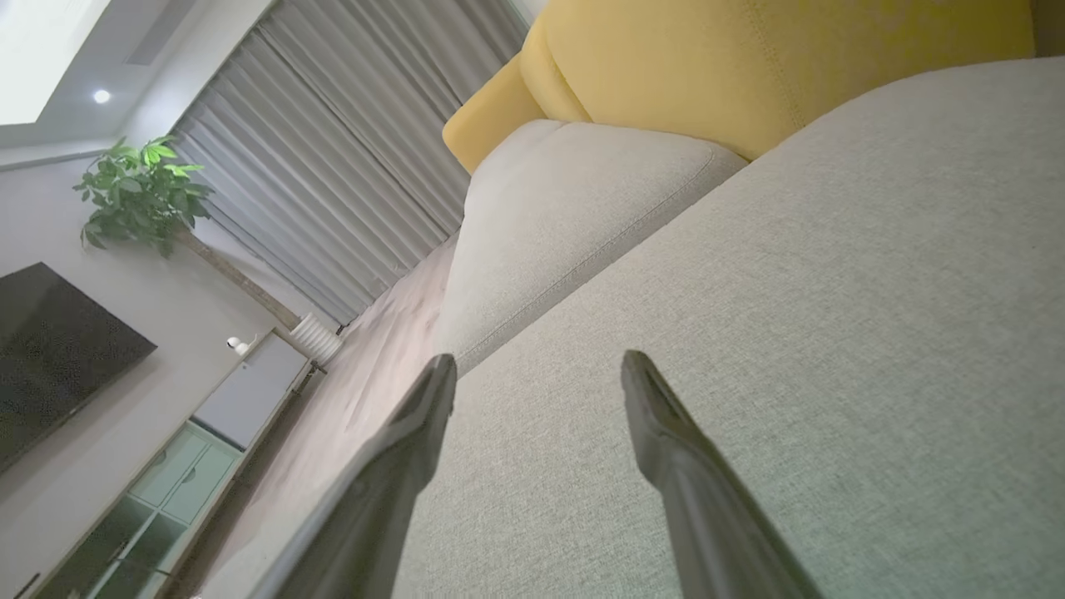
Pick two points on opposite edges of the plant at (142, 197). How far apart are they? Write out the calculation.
True size ≈ 74.6 cm
Edges: (92, 245), (179, 163)
Size in the image = √((179 - 92)² + (245 - 163)²) = 120 px
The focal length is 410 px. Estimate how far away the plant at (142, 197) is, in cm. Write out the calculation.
Depth = focal length × true size / size in the image = 410 × 74.6 / 120 = 254.9 cm
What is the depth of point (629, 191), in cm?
57.4
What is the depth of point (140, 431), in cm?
208.4
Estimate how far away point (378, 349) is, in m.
2.47
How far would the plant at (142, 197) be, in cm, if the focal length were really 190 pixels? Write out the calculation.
Depth = focal length × true size / size in the image = 190 × 74.6 / 120 = 118.1 cm
